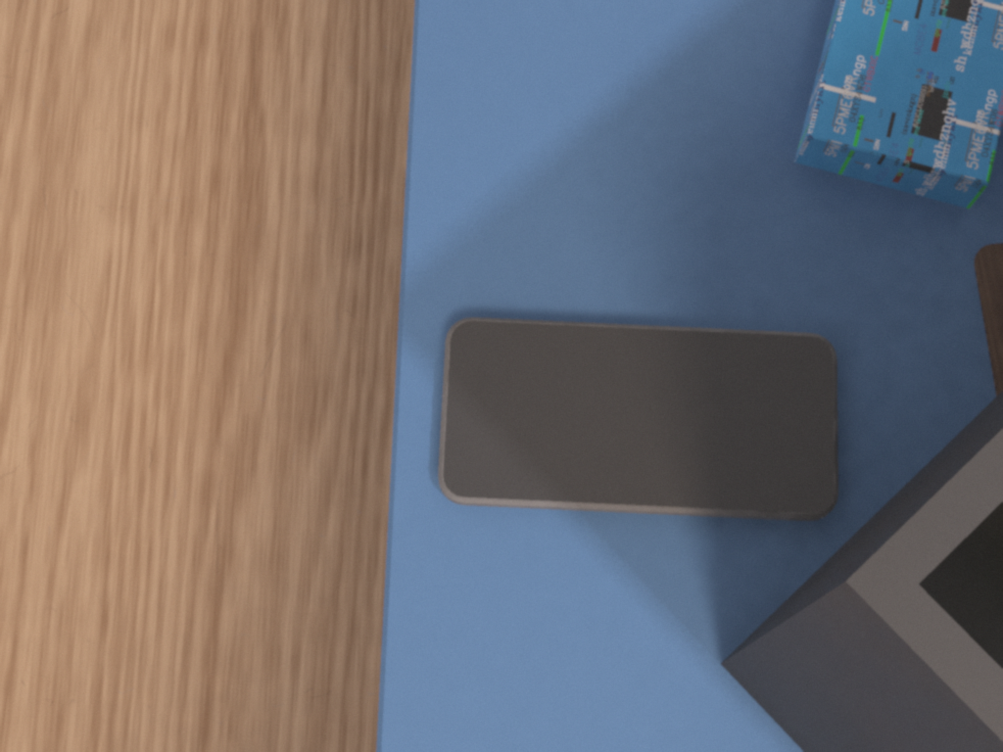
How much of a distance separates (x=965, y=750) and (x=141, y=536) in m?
0.933

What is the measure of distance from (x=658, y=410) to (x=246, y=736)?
2.285 ft

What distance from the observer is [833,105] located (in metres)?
0.658

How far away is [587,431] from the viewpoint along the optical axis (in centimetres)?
64.2

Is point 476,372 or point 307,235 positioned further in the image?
point 307,235

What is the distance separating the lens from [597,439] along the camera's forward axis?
64.1cm

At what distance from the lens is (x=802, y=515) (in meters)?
0.636

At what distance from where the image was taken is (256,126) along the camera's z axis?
4.495 feet

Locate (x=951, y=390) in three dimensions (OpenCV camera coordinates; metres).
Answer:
(0.178, 0.006, 0.657)

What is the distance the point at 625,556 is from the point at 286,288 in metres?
0.743

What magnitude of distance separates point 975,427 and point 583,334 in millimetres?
158

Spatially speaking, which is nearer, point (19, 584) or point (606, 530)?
point (606, 530)

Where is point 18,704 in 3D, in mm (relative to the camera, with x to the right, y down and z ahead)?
(-363, 247, 1245)

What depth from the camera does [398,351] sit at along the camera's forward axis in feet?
2.164

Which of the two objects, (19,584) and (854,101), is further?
(19,584)

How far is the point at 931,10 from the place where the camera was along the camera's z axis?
670 mm

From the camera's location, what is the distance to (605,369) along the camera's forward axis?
0.649m
